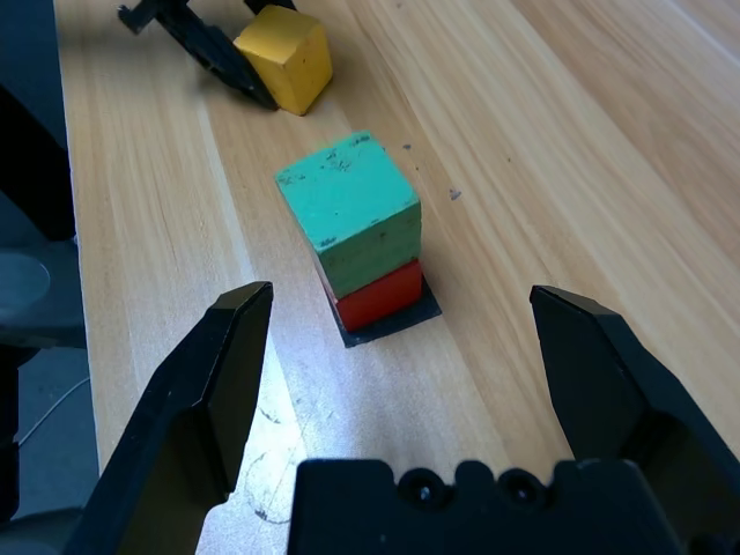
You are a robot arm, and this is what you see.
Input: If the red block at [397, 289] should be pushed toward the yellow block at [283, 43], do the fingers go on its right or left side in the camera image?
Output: right
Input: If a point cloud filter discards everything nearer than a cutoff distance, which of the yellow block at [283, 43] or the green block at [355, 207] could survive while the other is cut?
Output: the yellow block
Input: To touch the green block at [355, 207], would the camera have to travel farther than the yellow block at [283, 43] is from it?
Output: no
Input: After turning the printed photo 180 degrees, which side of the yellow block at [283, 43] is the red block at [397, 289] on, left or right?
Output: left
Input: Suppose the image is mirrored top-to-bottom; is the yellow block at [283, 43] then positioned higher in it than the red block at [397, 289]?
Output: no
